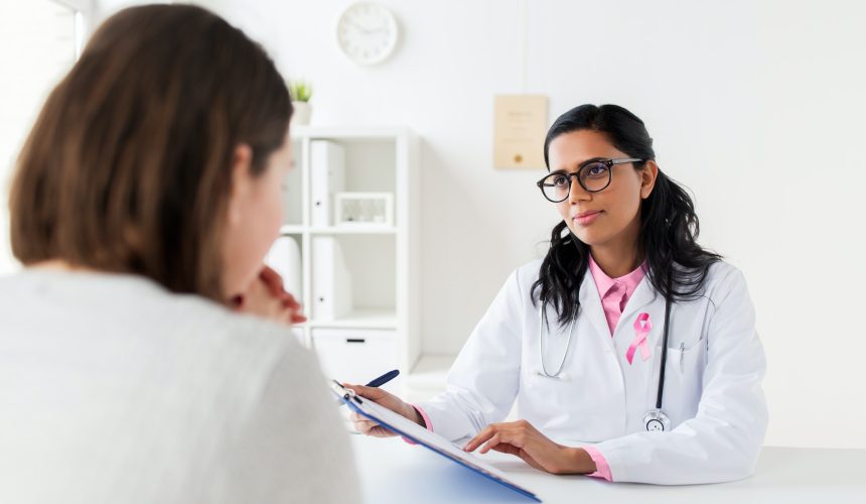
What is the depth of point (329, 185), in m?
2.738
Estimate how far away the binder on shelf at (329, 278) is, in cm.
277.1
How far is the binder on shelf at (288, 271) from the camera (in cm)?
276.4
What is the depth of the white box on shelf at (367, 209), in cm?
286.5
